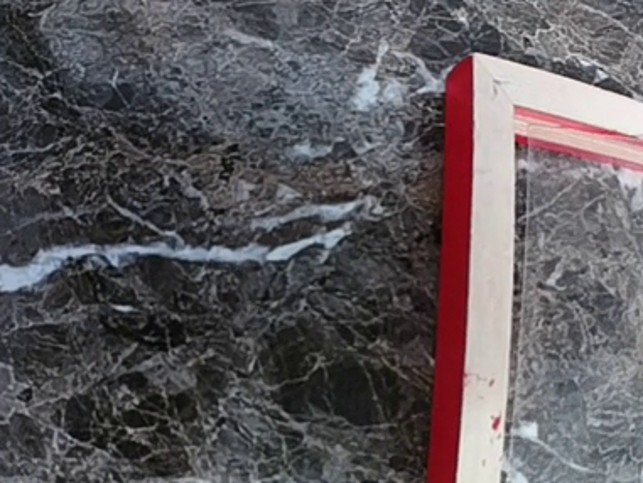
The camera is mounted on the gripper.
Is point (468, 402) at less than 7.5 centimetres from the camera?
no

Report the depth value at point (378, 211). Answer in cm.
about 18.0 centimetres

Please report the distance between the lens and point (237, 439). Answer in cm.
about 16.1 centimetres

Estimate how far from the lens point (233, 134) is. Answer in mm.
about 172 millimetres

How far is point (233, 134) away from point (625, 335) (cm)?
about 16.0 centimetres

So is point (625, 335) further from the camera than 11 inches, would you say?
no

